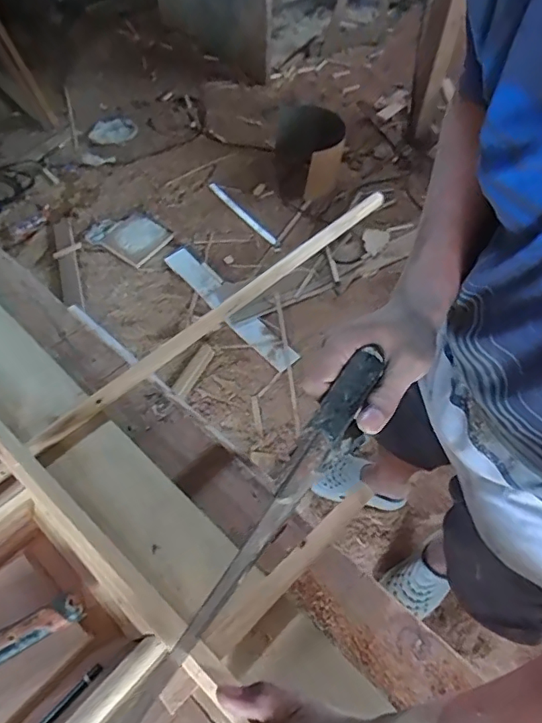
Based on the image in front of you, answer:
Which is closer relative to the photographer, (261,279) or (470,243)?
(470,243)

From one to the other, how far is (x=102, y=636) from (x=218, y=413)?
110.9 centimetres

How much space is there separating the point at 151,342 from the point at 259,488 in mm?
1181

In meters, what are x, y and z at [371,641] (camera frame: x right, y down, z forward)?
(0.104, 0.288, 0.526)

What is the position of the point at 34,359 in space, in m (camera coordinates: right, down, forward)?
(-0.292, -0.002, 0.629)

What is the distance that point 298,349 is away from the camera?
5.530 ft

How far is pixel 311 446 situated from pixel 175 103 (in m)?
2.652

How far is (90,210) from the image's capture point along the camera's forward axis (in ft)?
6.810

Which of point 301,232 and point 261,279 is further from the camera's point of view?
point 301,232

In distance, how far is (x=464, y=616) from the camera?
123.5 cm

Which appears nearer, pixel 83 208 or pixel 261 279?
pixel 261 279

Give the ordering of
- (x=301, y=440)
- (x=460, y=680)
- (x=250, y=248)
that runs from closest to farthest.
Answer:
(x=301, y=440), (x=460, y=680), (x=250, y=248)

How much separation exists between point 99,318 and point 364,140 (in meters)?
1.469

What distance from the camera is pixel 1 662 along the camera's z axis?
43.1 cm

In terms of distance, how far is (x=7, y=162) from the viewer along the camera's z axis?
7.203ft

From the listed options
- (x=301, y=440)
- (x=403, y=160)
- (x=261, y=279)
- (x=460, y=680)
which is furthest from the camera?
(x=403, y=160)

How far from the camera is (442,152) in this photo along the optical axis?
1.595ft

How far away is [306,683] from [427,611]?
91.0 centimetres

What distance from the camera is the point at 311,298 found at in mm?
1815

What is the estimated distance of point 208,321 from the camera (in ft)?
2.058

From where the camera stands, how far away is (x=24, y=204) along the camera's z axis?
2108 millimetres

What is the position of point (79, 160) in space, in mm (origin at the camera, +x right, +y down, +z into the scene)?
(-866, -904, 2298)

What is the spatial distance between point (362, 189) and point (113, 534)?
198.7 centimetres
